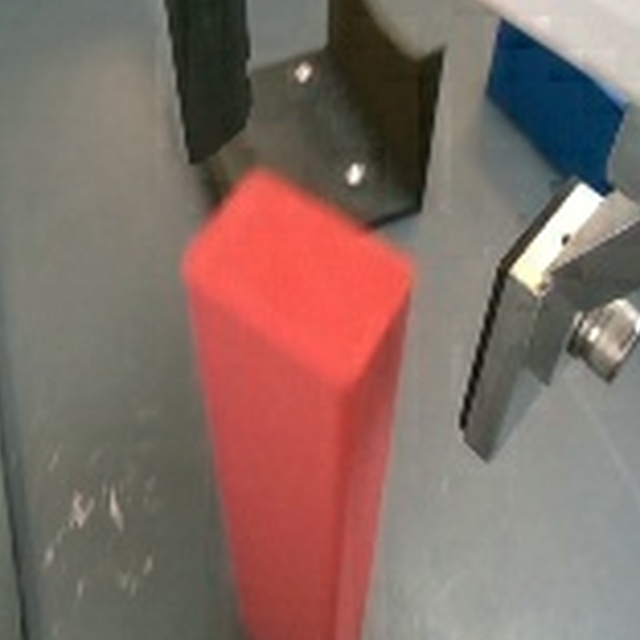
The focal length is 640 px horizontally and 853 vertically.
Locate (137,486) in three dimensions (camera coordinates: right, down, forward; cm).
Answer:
(-7.8, 5.4, 26.9)

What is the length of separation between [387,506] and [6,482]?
0.537 feet

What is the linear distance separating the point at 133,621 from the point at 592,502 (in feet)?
0.630

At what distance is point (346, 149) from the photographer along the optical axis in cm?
36.9

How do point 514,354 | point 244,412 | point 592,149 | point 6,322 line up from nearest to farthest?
1. point 514,354
2. point 244,412
3. point 6,322
4. point 592,149

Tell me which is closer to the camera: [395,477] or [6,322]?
[395,477]

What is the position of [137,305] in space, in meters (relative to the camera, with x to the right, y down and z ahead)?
(-0.091, -0.005, 0.319)

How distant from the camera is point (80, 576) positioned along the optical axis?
0.818 feet

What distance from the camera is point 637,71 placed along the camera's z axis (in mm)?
71

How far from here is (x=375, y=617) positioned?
243 mm

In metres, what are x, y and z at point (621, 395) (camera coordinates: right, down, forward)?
(0.139, 0.027, 0.296)

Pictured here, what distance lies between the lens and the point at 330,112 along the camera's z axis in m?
0.384

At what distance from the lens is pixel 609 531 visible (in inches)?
10.34

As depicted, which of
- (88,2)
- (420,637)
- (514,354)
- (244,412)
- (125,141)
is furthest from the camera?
(88,2)

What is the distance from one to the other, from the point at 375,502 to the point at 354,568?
0.019 metres

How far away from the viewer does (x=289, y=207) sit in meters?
0.133

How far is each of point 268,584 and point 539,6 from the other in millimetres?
148

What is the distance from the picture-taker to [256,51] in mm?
427

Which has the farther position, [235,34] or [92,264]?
[92,264]

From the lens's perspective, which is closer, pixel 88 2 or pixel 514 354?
pixel 514 354

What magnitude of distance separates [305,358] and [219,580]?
156 millimetres

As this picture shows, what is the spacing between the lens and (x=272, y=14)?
1.468 feet

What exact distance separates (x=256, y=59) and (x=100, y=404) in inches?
8.35
